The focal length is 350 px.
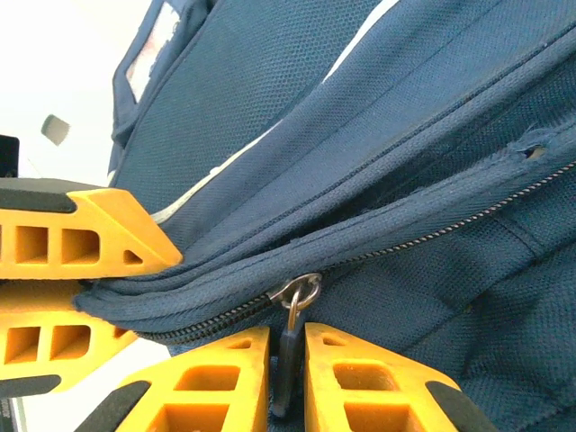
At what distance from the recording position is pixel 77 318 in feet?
0.30

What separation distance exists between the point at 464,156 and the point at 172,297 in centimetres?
8.2

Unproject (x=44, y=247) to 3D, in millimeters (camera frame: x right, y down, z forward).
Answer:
(-62, 8, 88)

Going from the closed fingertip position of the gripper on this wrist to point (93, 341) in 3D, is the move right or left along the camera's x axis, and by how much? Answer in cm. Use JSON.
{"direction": "left", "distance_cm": 5.2}

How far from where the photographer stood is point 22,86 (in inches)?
20.80

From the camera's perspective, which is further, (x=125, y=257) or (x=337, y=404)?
(x=125, y=257)

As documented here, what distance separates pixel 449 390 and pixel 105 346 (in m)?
0.08

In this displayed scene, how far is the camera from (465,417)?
0.05 m

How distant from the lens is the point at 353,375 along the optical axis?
0.07 metres

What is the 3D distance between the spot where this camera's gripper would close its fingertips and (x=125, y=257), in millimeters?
51

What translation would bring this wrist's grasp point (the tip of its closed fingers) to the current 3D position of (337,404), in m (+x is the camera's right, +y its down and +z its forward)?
(0.007, -0.004, -0.036)

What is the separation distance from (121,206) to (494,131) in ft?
0.32

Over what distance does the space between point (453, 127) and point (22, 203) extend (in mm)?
103

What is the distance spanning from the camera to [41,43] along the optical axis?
525 millimetres

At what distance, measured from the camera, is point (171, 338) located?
0.300 ft

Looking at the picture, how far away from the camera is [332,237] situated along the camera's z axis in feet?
0.29

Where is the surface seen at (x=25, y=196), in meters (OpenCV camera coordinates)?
(-0.062, -0.004, 0.081)

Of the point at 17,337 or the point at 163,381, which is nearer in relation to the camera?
the point at 163,381

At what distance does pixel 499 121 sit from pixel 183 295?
0.09 meters

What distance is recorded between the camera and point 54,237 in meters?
0.08

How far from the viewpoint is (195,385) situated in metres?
0.07

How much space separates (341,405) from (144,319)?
0.184ft

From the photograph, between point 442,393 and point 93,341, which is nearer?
point 442,393

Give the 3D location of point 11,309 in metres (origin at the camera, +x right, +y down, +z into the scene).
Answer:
(-0.068, 0.023, 0.085)
